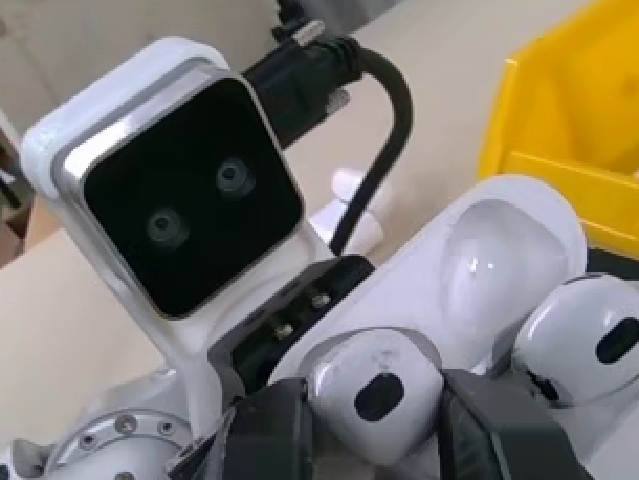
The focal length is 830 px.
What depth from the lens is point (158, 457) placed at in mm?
229

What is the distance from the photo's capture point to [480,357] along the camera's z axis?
0.392ft

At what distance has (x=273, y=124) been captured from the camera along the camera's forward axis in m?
0.197

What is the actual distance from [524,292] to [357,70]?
0.103m

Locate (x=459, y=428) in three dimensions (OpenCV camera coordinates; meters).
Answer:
(0.015, 0.020, 0.087)

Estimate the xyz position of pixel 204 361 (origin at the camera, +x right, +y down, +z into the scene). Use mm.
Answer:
(-26, 28, 190)

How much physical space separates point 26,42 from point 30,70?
3.6cm

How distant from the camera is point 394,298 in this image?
0.398 feet

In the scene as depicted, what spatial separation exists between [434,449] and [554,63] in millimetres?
336

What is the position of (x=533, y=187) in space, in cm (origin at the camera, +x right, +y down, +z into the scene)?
(3.2, -0.8, 12.7)

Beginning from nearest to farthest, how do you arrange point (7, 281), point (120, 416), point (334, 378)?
point (334, 378) < point (120, 416) < point (7, 281)

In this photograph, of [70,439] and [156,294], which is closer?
[156,294]

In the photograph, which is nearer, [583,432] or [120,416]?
[583,432]

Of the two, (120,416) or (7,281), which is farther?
(7,281)

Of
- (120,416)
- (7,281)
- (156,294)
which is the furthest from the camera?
(7,281)

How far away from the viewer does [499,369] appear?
120 mm

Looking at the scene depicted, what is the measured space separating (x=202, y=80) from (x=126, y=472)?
0.381 ft

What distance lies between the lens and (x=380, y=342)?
101 mm

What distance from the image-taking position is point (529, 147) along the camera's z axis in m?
0.403

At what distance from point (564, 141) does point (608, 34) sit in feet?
0.183

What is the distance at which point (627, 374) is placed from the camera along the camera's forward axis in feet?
0.390

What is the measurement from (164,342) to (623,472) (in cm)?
10.8

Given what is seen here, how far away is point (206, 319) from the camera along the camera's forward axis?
18.7cm
